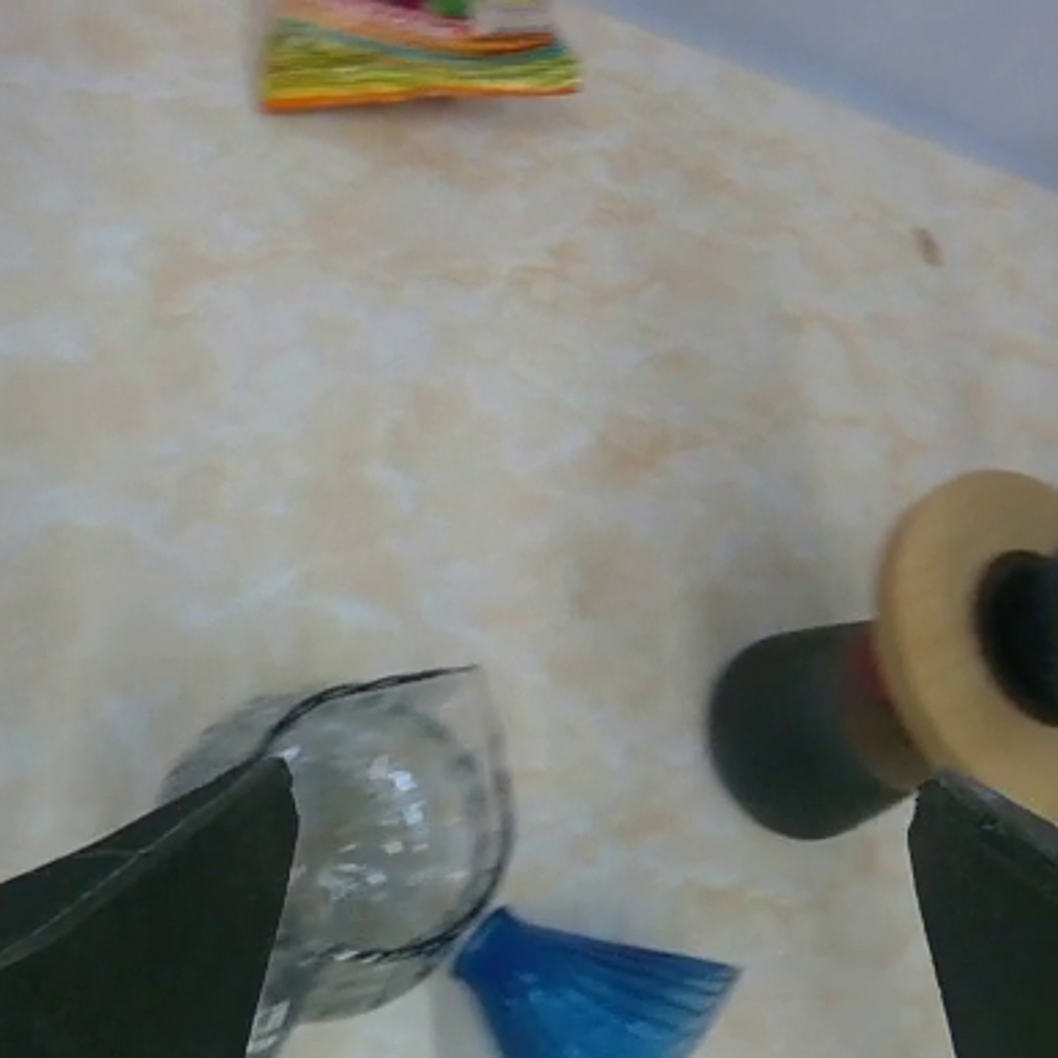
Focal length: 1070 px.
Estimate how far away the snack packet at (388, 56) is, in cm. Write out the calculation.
True size: about 12.7 cm
Opposite edges: (266, 56), (572, 56)
Size in the image = 572 - 266 = 306 px
Distance from the camera = focal length * true size / size in the image = 1070 * 12.7 / 306 = 44.4 cm
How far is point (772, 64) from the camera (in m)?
0.589
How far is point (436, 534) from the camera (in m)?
0.426
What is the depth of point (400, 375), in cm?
43.8
